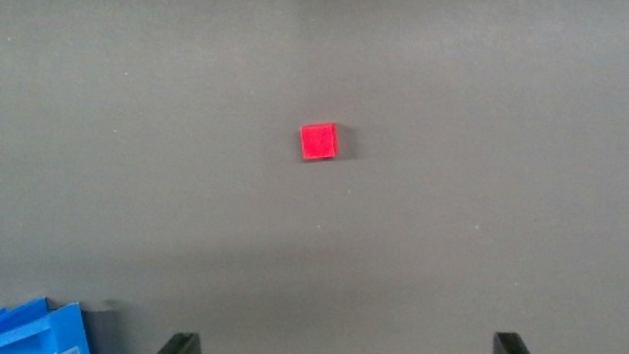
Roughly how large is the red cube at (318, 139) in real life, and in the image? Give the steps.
Actual size ≈ 4.1 cm
Endpoints: (317, 123), (320, 159)
Size in the image = sqrt((320 - 317)^2 + (159 - 123)^2) = 36 px
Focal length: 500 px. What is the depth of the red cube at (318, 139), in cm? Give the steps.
Depth = focal length * actual size / size in the image = 500 * 4.1 / 36 = 56.9 cm
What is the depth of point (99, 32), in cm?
59.2
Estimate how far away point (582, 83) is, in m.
0.568
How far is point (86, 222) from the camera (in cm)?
63.0
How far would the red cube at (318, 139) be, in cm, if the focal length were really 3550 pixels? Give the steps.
Depth = focal length * actual size / size in the image = 3550 * 4.1 / 36 = 404.3 cm
